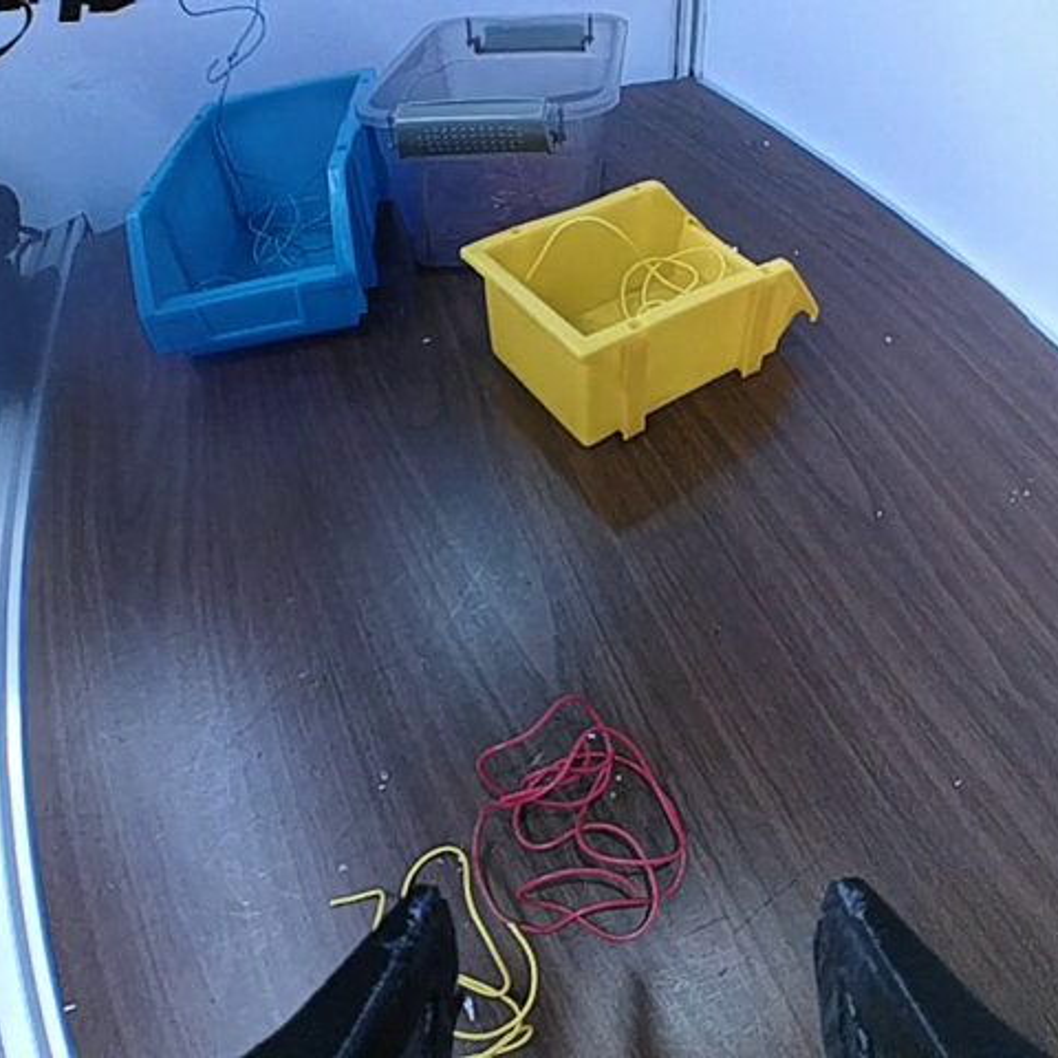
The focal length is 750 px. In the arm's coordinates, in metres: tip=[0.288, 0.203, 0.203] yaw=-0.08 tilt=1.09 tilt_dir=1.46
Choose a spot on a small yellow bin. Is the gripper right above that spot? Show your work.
Small yellow bin: at (651, 318)
Going straight down, the gripper lands at: (615, 995)
Offset right in the image ~ 0.016 m
Offset up in the image ~ 0.284 m
Image right, in the arm's axes = (cos(yaw), sin(yaw)) = (cos(-0.08), sin(-0.08)) = (0.997, -0.080)
Image up, in the arm's axes = (-sin(yaw), cos(yaw)) = (0.080, 0.997)
Move = offset right * image right + offset up * image up = 0.016 * (0.997, -0.080) + 0.284 * (0.080, 0.997) = (0.039, 0.282) m
New position = tip + move = (0.288, 0.203) + (0.039, 0.282) = (0.327, 0.485) m
Distance to move = sqrt(0.039**2 + 0.282**2) = 0.285 m
Lined up (within 0.02 m)? 0.285 >= 0.02, so no
